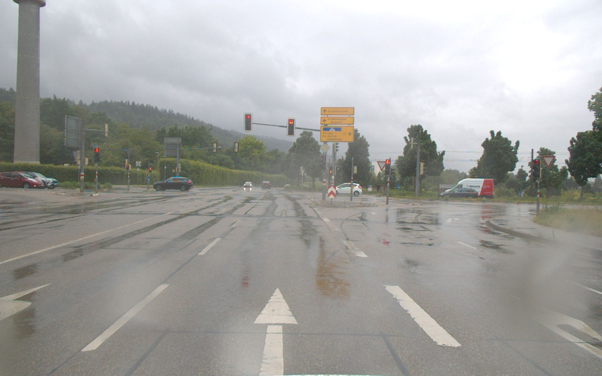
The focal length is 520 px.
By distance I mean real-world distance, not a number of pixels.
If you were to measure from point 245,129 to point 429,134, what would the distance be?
40.6 m

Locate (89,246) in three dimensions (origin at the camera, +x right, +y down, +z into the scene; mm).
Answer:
(-4687, 1236, 11516)

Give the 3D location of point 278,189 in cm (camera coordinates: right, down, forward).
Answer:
(-174, 12, 4018)

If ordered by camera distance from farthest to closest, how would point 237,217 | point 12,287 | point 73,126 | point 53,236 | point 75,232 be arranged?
point 73,126
point 237,217
point 75,232
point 53,236
point 12,287

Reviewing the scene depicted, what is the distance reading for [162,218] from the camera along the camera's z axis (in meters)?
19.1

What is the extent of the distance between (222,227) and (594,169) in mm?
65411

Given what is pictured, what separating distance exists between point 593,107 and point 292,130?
20541mm

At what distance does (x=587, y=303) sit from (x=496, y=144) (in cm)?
6502

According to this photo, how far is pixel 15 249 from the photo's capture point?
1096 cm

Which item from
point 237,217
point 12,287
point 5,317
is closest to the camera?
point 5,317

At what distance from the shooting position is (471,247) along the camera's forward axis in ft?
43.7

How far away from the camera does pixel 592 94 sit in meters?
33.4

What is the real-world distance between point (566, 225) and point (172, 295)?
16.9 m

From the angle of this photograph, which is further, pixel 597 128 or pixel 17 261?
pixel 597 128

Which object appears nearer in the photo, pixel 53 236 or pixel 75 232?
pixel 53 236

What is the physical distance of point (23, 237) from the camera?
13.1m

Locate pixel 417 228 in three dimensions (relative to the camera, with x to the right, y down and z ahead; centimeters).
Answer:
(423, 140, 1875)

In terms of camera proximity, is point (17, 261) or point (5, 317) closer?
point (5, 317)

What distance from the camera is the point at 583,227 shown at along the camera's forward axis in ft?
60.8

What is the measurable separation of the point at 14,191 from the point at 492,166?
55.7m

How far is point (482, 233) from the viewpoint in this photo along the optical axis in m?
18.3

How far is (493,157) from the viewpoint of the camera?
68.7 m

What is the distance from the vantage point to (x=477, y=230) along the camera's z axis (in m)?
19.8
